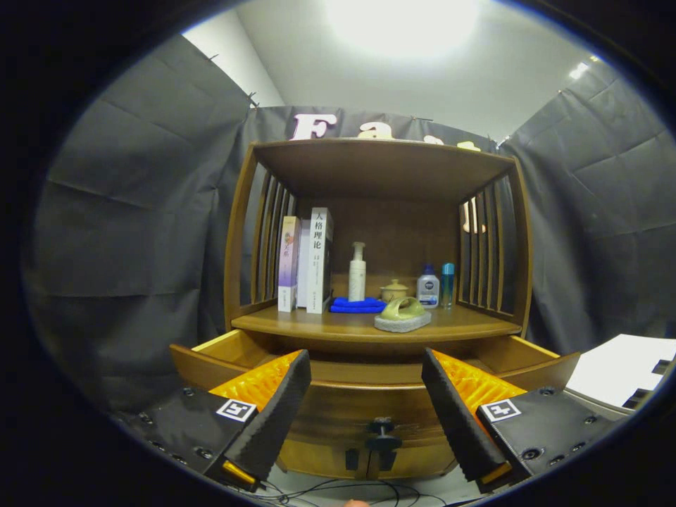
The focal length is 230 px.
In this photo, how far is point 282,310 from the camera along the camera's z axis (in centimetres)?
49.4

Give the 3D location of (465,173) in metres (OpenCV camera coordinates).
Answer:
(0.275, -0.211, 0.430)

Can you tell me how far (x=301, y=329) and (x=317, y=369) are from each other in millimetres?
124

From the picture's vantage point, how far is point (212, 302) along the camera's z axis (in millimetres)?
865

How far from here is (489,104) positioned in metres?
1.098

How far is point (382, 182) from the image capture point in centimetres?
56.4

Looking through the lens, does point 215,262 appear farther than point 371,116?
No

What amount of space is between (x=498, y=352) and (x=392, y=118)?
154.8 centimetres

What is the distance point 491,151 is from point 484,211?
1.299 m

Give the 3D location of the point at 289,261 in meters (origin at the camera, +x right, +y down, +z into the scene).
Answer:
(-0.107, 0.020, 0.503)

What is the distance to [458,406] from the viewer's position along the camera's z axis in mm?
68

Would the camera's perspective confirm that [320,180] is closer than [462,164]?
No

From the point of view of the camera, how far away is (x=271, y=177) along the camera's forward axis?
0.554 meters

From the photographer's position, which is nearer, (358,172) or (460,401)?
(460,401)

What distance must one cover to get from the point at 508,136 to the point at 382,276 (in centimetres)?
161.8

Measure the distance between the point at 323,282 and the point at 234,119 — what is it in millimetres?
1228

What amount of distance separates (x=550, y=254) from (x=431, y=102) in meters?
1.477

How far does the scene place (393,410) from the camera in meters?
0.149

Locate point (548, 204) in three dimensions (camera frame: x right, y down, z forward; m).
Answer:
(1.077, -0.320, 0.805)

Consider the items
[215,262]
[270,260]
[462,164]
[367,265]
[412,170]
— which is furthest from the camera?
[215,262]

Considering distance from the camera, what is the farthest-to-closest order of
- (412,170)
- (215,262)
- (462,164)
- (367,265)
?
(215,262)
(367,265)
(412,170)
(462,164)

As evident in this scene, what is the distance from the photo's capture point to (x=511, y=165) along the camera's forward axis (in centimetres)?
33.9

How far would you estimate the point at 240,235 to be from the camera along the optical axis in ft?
1.304
